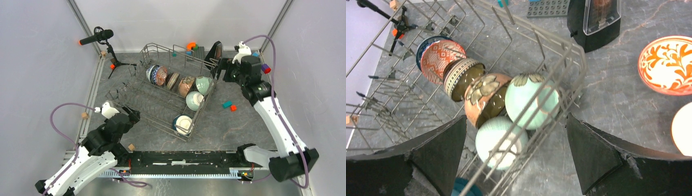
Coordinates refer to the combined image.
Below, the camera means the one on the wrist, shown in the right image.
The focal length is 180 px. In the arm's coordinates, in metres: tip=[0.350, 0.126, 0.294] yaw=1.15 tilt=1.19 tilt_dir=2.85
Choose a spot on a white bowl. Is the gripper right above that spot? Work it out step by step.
White bowl: at (684, 128)
Going straight down, the gripper lands at: (556, 138)
Error right in the image ≈ 0.220 m
Error up in the image ≈ 0.008 m
Image right, in the arm's axes = (cos(yaw), sin(yaw)) = (cos(1.15), sin(1.15)) = (0.408, 0.913)
Image up, in the arm's axes = (-sin(yaw), cos(yaw)) = (-0.913, 0.408)
Move = error right × image right + error up × image up = 0.220 × (0.408, 0.913) + 0.008 × (-0.913, 0.408) = (0.082, 0.204) m
Goal = tip + move = (0.350, 0.126) + (0.082, 0.204) = (0.432, 0.330) m
Distance to move = √(0.082² + 0.204²) = 0.220 m
Lined up (within 0.02 m)? 0.220 ≥ 0.02, so no
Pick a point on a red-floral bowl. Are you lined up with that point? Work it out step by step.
Red-floral bowl: at (666, 65)
Going straight down, the gripper lands at: (556, 138)
Error right in the image ≈ 0.233 m
Error up in the image ≈ 0.140 m
Image right, in the arm's axes = (cos(yaw), sin(yaw)) = (cos(1.15), sin(1.15)) = (0.408, 0.913)
Image up, in the arm's axes = (-sin(yaw), cos(yaw)) = (-0.913, 0.408)
Move = error right × image right + error up × image up = 0.233 × (0.408, 0.913) + 0.140 × (-0.913, 0.408) = (-0.033, 0.270) m
Goal = tip + move = (0.350, 0.126) + (-0.033, 0.270) = (0.317, 0.396) m
Distance to move = √((-0.033)² + 0.270²) = 0.272 m
Lined up (within 0.02 m)? 0.272 ≥ 0.02, so no
